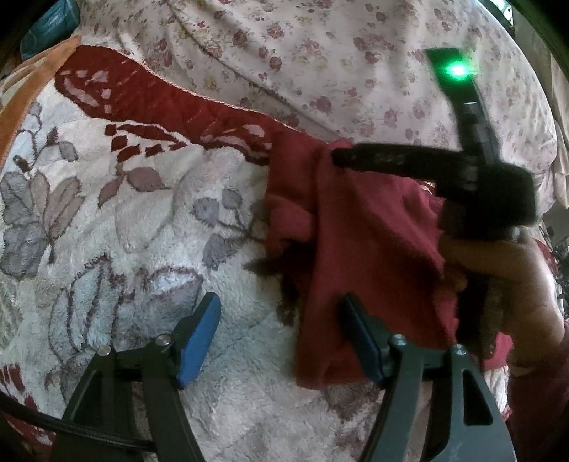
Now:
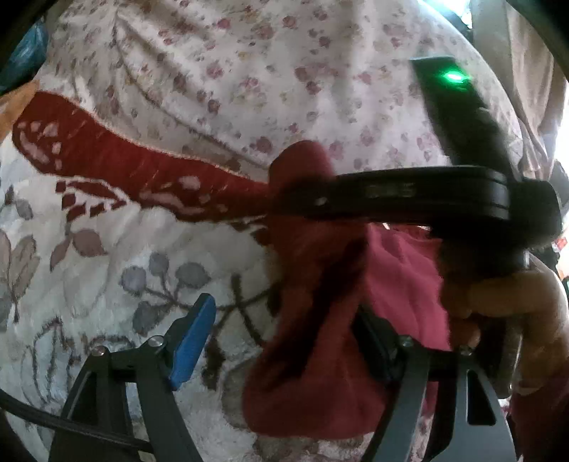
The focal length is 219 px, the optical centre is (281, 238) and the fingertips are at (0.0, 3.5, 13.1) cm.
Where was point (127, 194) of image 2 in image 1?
[186, 137]
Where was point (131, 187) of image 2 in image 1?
[190, 131]
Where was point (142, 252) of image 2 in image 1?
[214, 185]
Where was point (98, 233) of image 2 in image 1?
[157, 170]
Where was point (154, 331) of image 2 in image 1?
[226, 264]
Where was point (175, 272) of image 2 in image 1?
[249, 207]
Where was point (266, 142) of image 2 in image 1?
[325, 102]
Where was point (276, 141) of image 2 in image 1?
[336, 102]
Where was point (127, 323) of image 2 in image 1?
[197, 254]
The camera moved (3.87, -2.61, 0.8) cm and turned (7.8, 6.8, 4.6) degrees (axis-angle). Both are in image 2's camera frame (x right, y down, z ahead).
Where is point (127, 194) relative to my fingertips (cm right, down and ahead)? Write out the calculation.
In image 1: (186, 137)
Lens distortion: too large to triangulate
Depth by eye ≈ 21.1 cm
Right of the camera ≈ -18.5 cm
Down from the camera ≈ -5.3 cm
From the fingertips = (right, down, depth) - fingertips = (-18.5, -5.3, 21.1) - (0.0, 3.5, 13.1) = (-18.5, -8.8, 8.0) cm
Would closing now pinch that exact spot? no
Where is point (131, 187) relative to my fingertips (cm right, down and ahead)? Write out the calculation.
In image 1: (190, 131)
Lens distortion: too large to triangulate
Depth by eye ≈ 22.0 cm
Right of the camera ≈ -18.7 cm
Down from the camera ≈ -6.4 cm
From the fingertips = (right, down, depth) - fingertips = (-18.7, -6.4, 22.0) - (0.0, 3.5, 13.1) = (-18.7, -9.9, 8.9) cm
Would closing now pinch that exact spot? no
